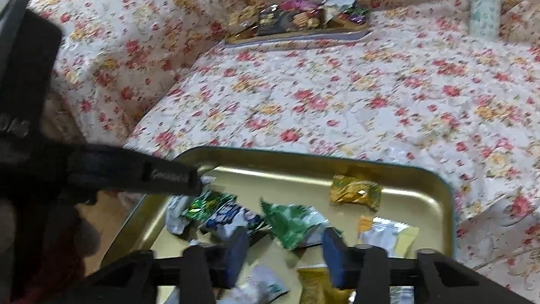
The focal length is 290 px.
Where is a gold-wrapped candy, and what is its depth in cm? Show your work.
Position in the image: (347, 189)
Edges: (331, 187), (380, 197)
Apparent span = sqrt((380 - 331)^2 + (197 - 187)^2) = 50 px
Real span ≈ 5.2 cm
Depth = focal length * real span / apparent span = 290 * 5.2 / 50 = 30.2 cm
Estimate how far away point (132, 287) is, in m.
0.064
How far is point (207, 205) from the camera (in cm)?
29.5
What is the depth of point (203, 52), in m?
0.658
